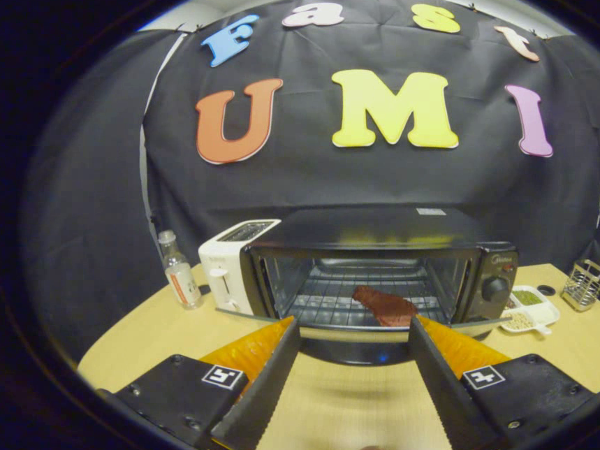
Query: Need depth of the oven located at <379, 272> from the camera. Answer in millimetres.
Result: About 422 millimetres
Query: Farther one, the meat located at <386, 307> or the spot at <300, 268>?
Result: The spot at <300, 268>
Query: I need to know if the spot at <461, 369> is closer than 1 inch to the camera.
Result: No
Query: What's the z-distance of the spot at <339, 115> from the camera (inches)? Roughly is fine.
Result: About 21 inches
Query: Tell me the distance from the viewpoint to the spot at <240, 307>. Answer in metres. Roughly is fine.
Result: About 0.37 metres
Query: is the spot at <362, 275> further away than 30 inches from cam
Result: No
